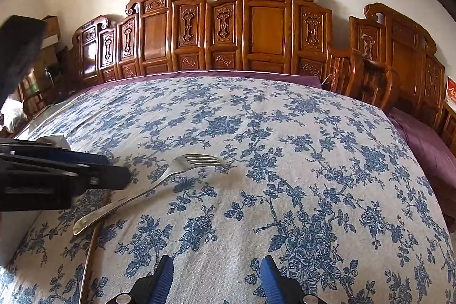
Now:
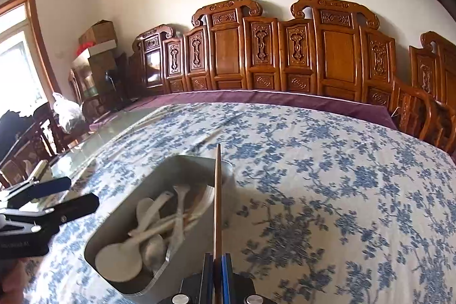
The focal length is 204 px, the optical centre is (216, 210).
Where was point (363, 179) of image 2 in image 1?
[216, 128]
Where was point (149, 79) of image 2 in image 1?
[86, 71]
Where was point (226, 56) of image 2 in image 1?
[154, 41]
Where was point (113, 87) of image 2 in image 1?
[52, 82]
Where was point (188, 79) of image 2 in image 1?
[119, 67]
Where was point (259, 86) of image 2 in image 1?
[185, 67]
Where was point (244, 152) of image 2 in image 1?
[106, 125]
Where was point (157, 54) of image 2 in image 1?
[94, 45]
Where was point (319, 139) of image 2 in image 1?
[188, 100]
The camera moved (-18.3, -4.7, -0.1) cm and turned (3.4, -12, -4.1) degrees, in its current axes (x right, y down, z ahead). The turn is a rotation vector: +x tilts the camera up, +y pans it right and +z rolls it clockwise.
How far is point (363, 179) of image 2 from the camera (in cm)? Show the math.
In image 1: (216, 128)
Lens distortion: too large to triangulate
Depth by eye ≈ 27.6 cm
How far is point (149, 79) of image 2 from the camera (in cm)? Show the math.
In image 1: (86, 71)
Lens distortion: too large to triangulate
Depth by eye ≈ 146.0 cm
